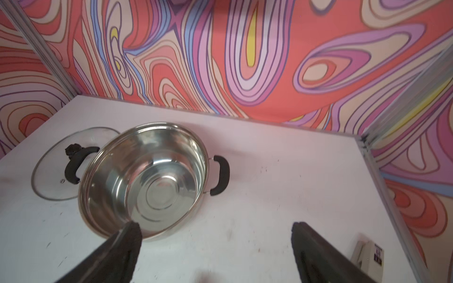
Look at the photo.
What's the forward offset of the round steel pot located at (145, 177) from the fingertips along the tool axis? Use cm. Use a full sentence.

Projected onto the approach axis, the distance from the fingertips to the round steel pot located at (145, 177) comes to 29.9 centimetres.

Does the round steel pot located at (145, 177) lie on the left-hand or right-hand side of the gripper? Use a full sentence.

In this image, the round steel pot located at (145, 177) sits on the gripper's left.

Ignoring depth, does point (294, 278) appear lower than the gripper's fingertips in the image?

Yes.

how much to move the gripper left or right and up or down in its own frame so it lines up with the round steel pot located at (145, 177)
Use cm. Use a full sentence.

The alignment correction needed for the round steel pot located at (145, 177) in gripper coordinates is 21.3 centimetres left and 20.2 centimetres down.

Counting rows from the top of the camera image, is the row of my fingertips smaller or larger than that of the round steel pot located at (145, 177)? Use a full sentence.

The row number is larger for the fingertips.

